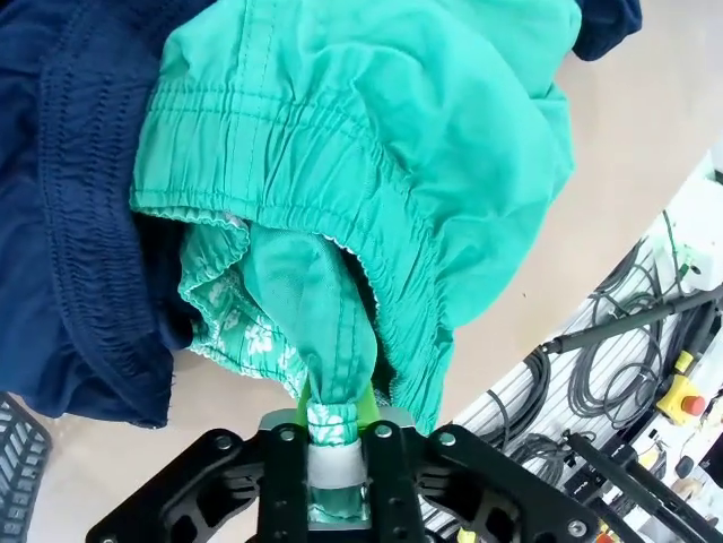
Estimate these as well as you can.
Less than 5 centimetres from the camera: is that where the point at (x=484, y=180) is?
no
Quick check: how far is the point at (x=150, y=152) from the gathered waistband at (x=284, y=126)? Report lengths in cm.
~4 centimetres
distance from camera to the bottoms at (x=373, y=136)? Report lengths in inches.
~4 inches
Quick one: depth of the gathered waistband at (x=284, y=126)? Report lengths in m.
~0.11 metres
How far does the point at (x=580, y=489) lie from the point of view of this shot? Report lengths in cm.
~63 centimetres
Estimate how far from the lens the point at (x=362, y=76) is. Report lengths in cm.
~11 centimetres
